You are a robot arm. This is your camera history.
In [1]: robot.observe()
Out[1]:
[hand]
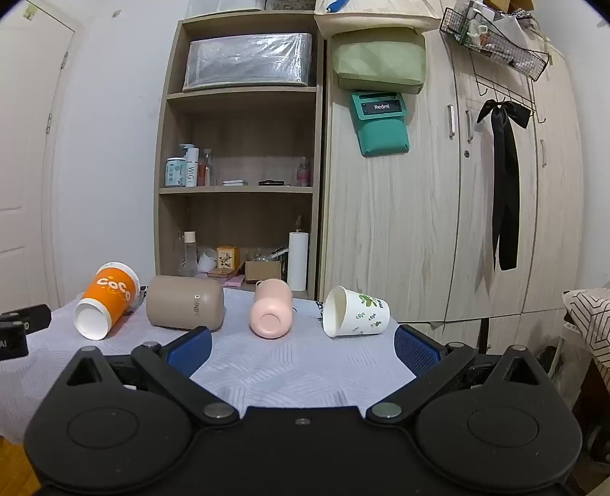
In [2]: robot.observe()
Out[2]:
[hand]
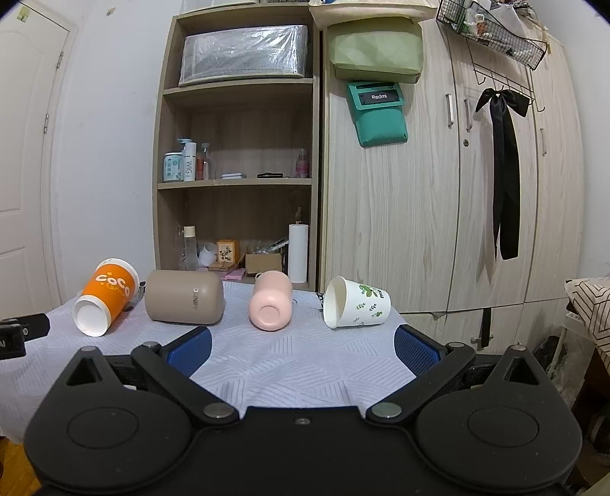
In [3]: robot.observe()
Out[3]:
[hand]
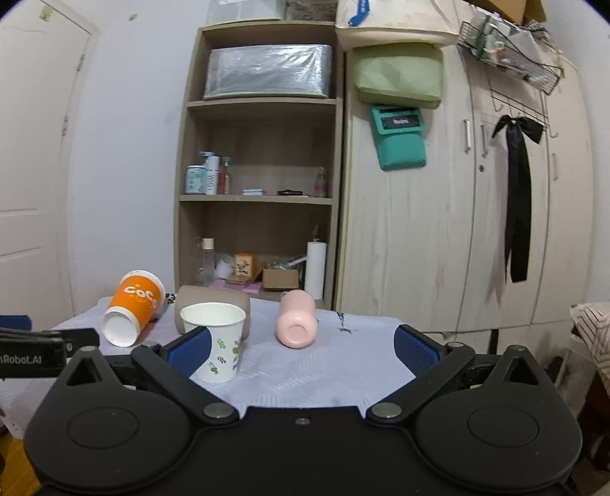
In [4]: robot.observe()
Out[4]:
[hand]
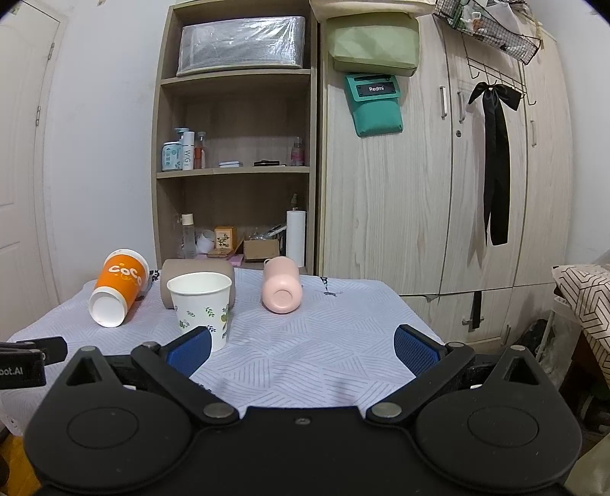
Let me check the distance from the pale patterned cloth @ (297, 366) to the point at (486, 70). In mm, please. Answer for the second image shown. Close to 982 mm.
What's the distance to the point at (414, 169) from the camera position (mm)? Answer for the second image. 676 mm, roughly.
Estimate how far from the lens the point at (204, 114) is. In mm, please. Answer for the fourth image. The camera is 927 mm from the point at (204, 114).
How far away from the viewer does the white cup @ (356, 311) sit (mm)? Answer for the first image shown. It's 363 mm away.
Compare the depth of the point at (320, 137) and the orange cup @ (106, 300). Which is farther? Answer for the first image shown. That would be the point at (320, 137).
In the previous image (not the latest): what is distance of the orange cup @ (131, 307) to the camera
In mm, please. 344 mm or so.
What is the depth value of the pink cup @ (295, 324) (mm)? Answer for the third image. The camera is 381 mm from the pink cup @ (295, 324).
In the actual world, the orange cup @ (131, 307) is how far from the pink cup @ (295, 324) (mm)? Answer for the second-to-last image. roughly 234 mm
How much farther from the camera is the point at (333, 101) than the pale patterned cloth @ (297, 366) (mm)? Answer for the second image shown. It's 350 mm deeper.
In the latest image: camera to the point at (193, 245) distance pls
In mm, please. Its depth is about 949 mm.
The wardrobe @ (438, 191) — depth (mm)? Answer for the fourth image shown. That's 729 mm.
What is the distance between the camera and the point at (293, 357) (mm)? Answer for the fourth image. I'd say 294 mm.
